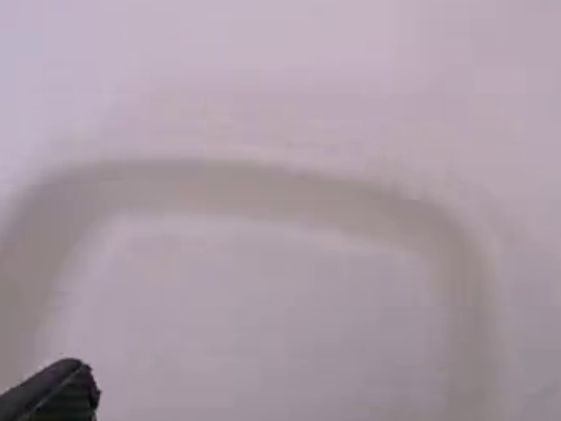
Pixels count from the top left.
Input: Depth of the point at (67,287) from the viewer?
Output: 273 mm
Input: Depth of the point at (410,200) from the viewer?
Output: 240 mm
Input: Depth of the point at (480,270) from the viewer?
Output: 228 mm
